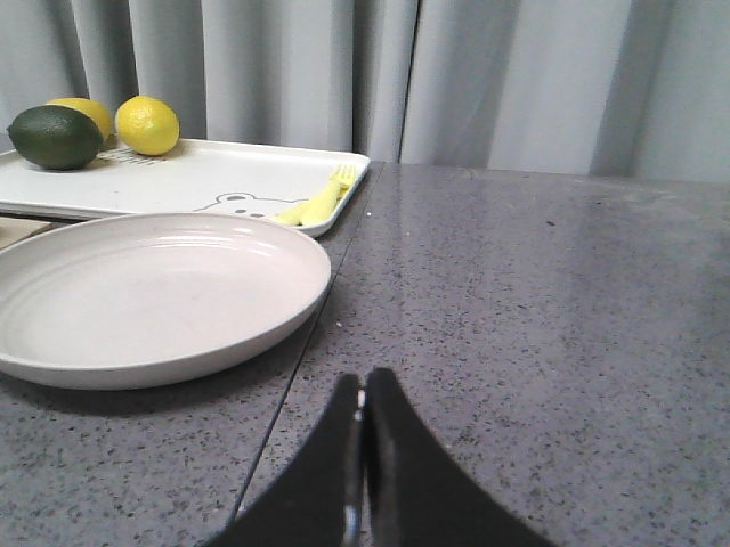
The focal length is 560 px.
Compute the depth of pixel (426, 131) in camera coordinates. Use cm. 68.1 cm
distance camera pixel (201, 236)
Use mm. 404 mm
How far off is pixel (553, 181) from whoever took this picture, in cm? 63.2 cm
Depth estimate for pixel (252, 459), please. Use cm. 22.3 cm
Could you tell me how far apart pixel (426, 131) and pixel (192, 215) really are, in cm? 36.0 cm
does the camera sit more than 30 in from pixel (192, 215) no
